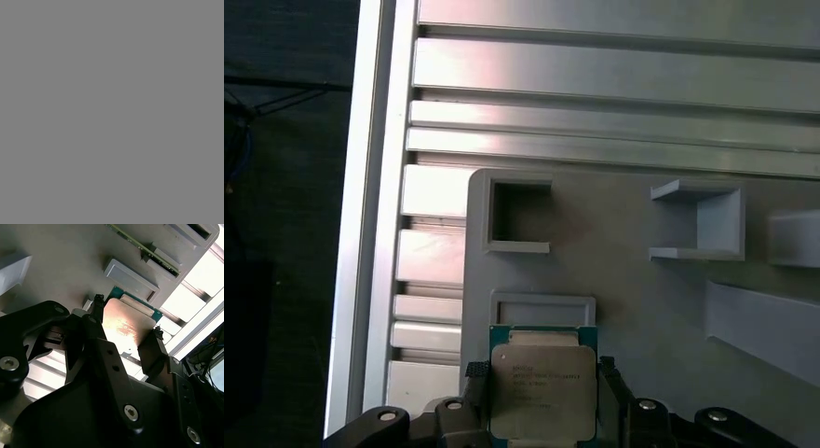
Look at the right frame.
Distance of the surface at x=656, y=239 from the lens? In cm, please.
21.5 centimetres
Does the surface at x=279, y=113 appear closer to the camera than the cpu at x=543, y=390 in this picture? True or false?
false
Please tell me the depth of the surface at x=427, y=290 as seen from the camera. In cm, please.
22.6 centimetres
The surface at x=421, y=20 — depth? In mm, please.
230 millimetres
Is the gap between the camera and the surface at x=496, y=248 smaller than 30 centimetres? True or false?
true
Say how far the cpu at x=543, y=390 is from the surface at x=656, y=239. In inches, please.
4.5 inches
